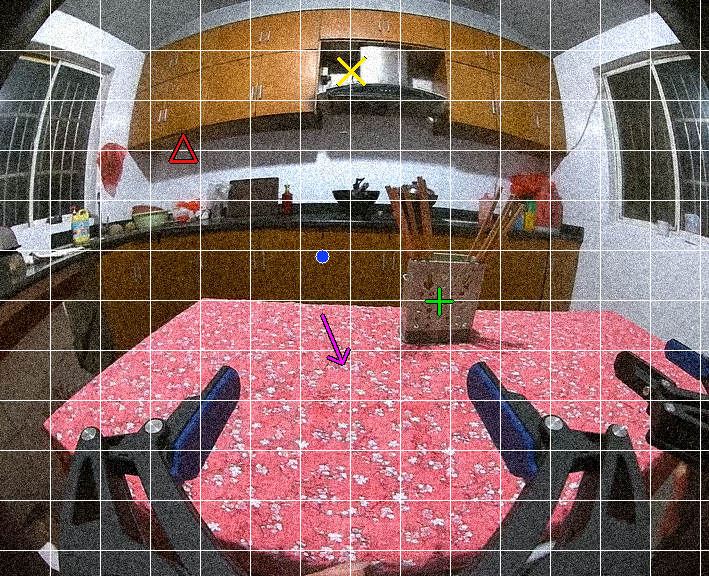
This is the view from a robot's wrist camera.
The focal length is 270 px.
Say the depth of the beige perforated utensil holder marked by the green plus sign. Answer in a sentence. The camera depth at the beige perforated utensil holder marked by the green plus sign is 0.44 metres.
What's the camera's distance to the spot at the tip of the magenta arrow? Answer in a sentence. The distance from the camera to the spot at the tip of the magenta arrow is 0.39 metres.
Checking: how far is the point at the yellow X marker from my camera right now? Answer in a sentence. The z-distance from the camera to the point at the yellow X marker is 1.71 metres.
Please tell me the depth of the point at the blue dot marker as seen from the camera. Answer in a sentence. The point at the blue dot marker appears at a camera distance of 1.57 metres.
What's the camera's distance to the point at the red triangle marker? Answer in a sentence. The distance from the camera to the point at the red triangle marker comes out to 1.84 metres.
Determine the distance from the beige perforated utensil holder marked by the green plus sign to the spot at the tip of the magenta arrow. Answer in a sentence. Going straight from the beige perforated utensil holder marked by the green plus sign to the spot at the tip of the magenta arrow covers 0.19 metres.
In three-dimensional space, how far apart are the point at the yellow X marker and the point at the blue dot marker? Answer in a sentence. As the crow flies, the point at the yellow X marker to the point at the blue dot marker is 1.59 metres.
